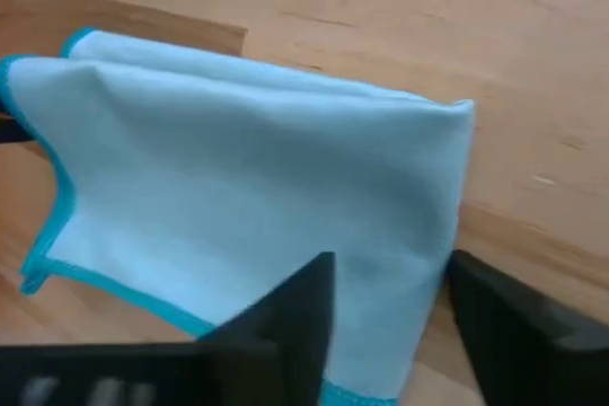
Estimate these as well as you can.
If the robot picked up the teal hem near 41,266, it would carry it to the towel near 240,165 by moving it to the right in the frame.
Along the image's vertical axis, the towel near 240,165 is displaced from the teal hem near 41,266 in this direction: up.
